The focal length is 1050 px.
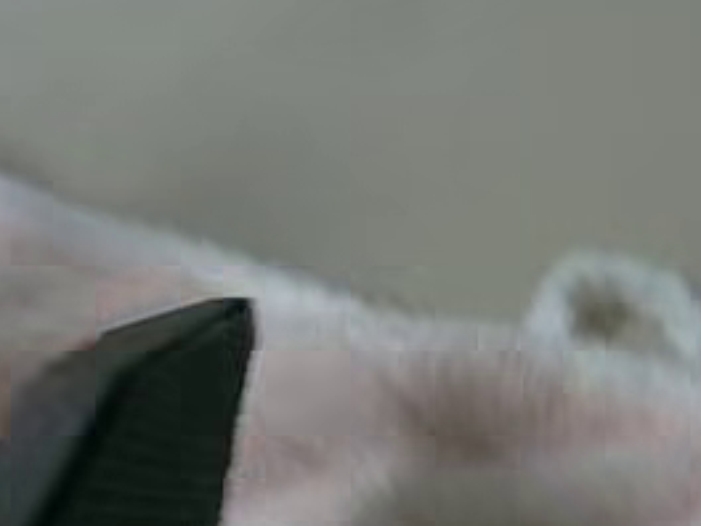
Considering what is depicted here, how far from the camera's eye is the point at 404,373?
0.449 feet

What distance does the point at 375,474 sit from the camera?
0.417 ft

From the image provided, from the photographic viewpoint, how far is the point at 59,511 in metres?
0.067

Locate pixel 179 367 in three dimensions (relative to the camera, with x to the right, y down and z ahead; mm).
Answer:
(-13, 8, 88)

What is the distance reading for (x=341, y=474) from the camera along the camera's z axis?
0.129 metres

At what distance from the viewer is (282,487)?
13.1 cm

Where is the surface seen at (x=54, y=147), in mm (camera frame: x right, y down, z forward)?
(-61, -24, 230)

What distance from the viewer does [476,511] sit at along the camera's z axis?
0.119 meters

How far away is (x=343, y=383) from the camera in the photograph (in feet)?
0.457

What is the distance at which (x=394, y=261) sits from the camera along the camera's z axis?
16.9 cm

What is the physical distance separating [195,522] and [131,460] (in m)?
0.013

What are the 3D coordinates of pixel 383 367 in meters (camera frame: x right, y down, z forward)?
(0.005, 0.014, 0.139)

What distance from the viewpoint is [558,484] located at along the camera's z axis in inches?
4.69
